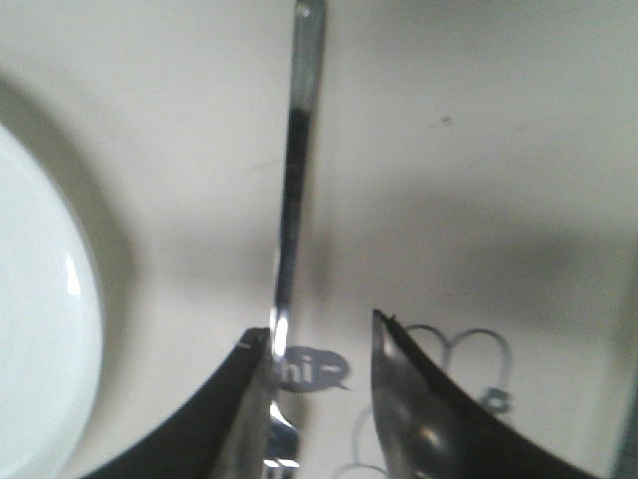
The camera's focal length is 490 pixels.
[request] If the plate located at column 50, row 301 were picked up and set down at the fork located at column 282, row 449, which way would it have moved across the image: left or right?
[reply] right
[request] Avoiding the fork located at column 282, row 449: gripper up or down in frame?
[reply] up
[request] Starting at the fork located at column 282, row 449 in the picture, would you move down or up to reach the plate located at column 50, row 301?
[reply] up
